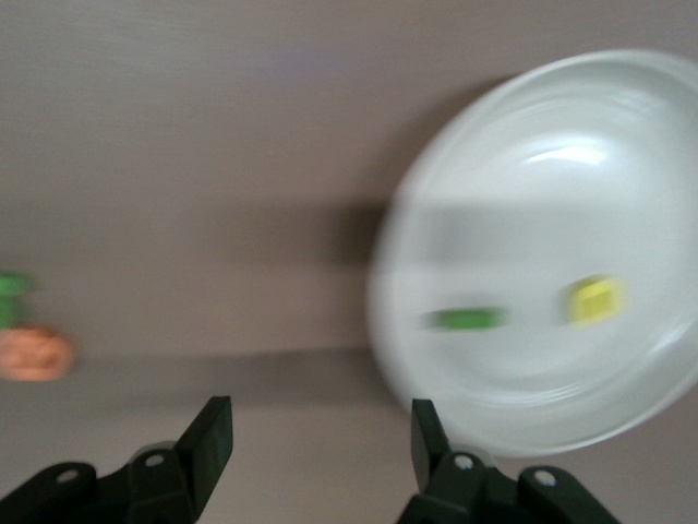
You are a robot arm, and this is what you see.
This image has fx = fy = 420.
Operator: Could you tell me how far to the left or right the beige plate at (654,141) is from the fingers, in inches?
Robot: 6.2 right
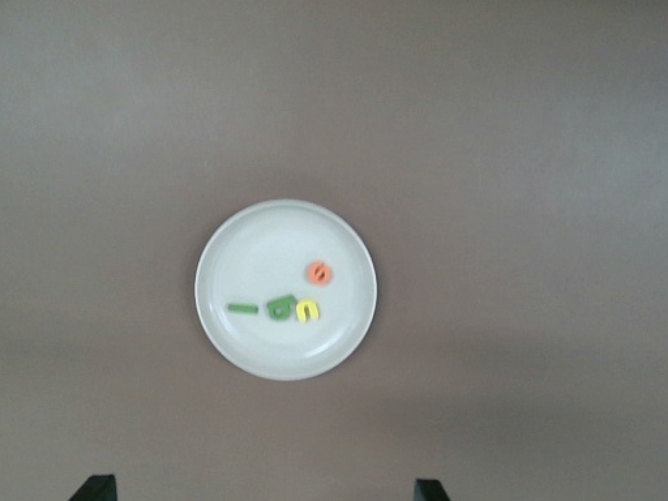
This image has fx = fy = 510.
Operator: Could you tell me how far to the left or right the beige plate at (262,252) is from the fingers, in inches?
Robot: 1.2 left
